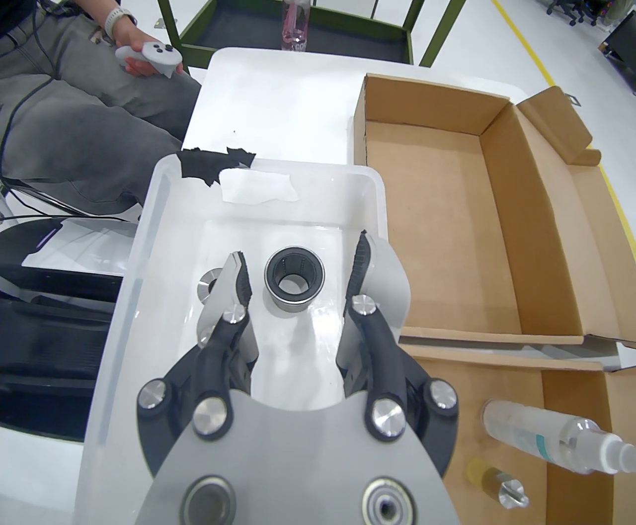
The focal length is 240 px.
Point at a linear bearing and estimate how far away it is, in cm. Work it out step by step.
Location: (293, 302)
Edges: (280, 250), (309, 303)
Size in pixels = sqrt((309 - 280)^2 + (303 - 250)^2) = 60 px
Physical size ≈ 5.3 cm
Depth = focal length * physical size / size in pixels = 240 * 5.3 / 60 = 21.2 cm
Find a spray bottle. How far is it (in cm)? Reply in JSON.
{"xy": [541, 437], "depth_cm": 16.4}
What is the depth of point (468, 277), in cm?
28.3
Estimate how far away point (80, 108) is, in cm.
33.6
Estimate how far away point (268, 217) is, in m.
0.286
